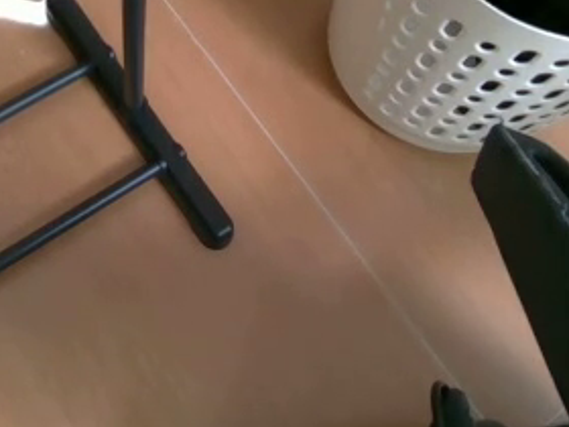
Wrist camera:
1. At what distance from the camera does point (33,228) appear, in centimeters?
77.7 cm
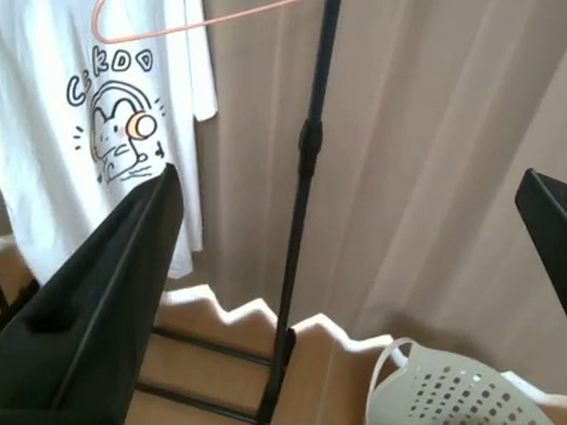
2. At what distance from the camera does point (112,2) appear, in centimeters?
67.5 cm
